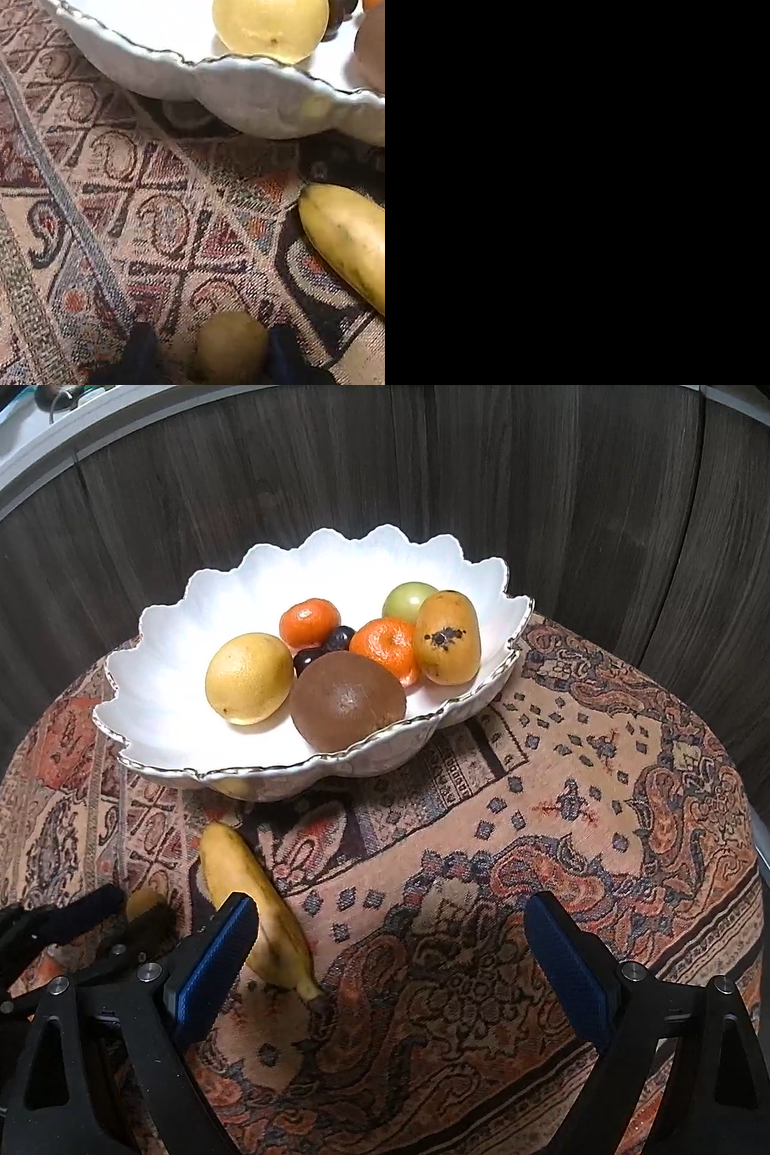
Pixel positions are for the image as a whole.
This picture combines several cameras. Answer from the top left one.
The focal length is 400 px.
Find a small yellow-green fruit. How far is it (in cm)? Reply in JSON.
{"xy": [233, 351], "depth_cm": 11.1}
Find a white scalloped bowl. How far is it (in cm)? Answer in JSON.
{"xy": [281, 111], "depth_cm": 11.3}
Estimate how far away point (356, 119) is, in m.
0.12
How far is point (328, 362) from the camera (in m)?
0.12
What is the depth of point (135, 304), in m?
0.13
